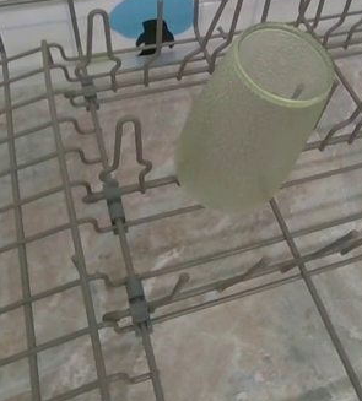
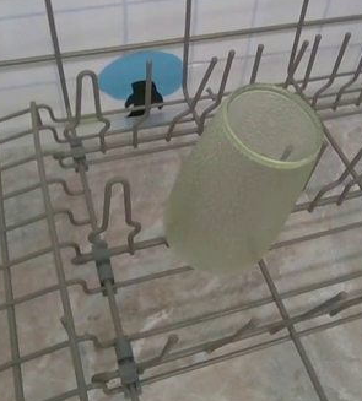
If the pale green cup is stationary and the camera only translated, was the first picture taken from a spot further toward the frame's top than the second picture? no
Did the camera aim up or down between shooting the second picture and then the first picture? down
